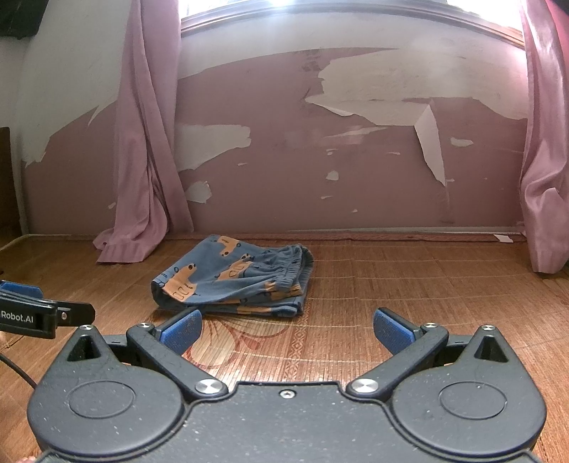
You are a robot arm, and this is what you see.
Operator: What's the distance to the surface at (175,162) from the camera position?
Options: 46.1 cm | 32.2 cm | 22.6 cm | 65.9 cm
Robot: 65.9 cm
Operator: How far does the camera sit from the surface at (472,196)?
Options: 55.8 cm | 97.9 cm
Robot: 55.8 cm
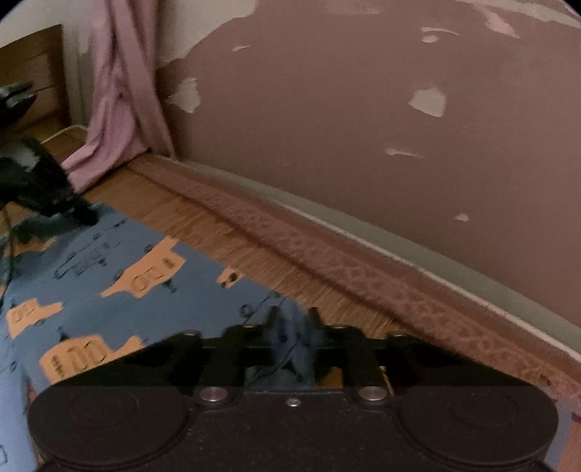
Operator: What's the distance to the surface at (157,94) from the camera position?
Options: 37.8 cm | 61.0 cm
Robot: 37.8 cm
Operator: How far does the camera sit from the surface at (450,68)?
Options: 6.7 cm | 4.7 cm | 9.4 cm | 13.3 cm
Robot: 13.3 cm
